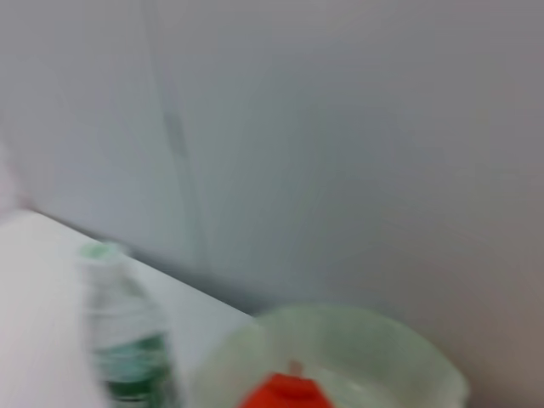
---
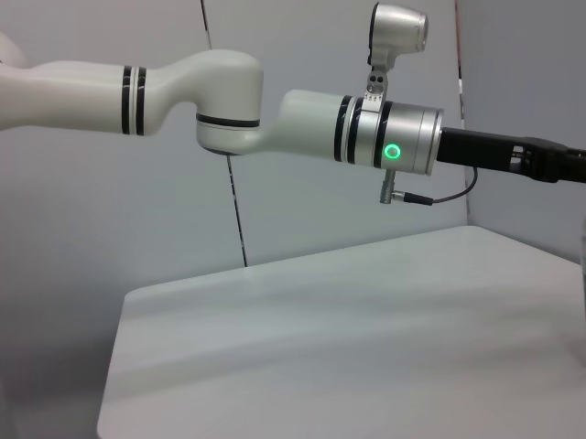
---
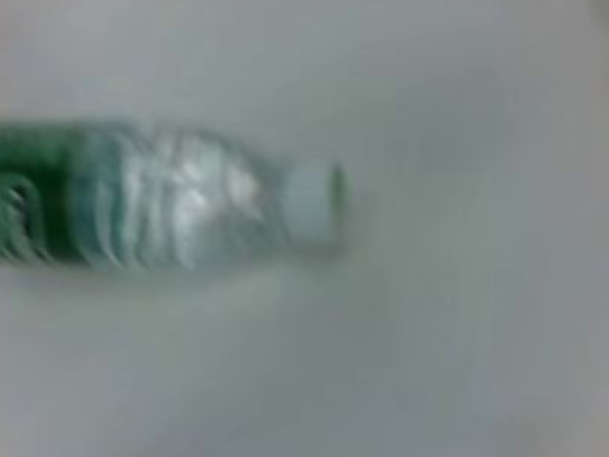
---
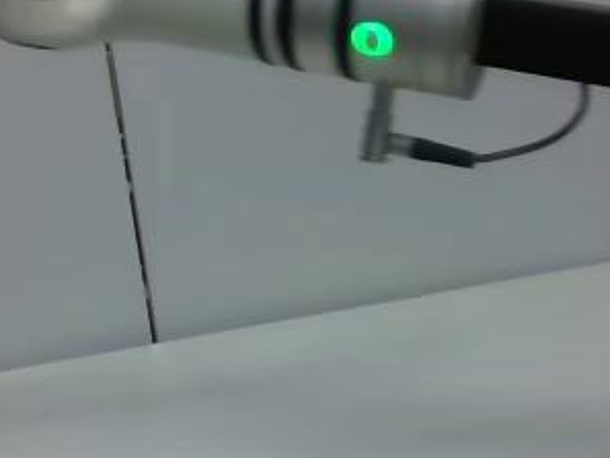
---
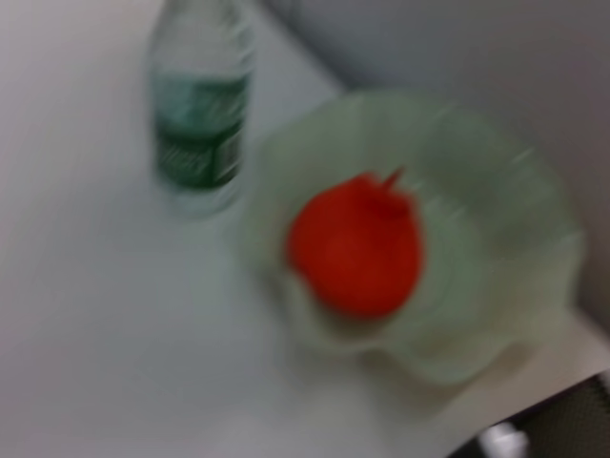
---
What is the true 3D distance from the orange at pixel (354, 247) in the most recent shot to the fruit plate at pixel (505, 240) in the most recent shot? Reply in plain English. They're about 130 mm apart.
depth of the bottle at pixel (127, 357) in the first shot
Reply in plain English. 398 mm or so.
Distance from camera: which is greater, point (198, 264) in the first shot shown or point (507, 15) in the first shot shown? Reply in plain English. Point (198, 264) in the first shot shown, I'd say.
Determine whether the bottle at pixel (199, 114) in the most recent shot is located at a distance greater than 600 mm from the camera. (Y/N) N
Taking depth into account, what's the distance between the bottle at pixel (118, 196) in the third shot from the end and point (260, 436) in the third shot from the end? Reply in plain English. Just about 105 mm.
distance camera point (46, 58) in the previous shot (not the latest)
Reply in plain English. I'd estimate 860 mm.
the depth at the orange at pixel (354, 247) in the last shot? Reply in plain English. I'd estimate 341 mm.
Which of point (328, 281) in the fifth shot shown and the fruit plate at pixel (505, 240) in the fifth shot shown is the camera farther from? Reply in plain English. That would be the fruit plate at pixel (505, 240) in the fifth shot shown.
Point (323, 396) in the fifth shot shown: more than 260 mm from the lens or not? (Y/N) Y
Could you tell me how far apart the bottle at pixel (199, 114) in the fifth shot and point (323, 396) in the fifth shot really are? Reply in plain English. That's roughly 180 mm.
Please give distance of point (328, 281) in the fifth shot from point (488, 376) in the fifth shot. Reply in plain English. ~125 mm
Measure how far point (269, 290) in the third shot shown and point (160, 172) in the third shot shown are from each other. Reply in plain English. That's roughly 64 mm.
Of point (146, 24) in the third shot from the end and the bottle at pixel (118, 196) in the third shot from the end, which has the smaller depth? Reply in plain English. It looks like the bottle at pixel (118, 196) in the third shot from the end is nearer.
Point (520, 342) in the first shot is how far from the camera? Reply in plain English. About 418 mm.
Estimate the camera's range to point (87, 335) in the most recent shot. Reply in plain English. It's 345 mm away.
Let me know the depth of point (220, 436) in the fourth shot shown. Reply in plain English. Depth: 723 mm.
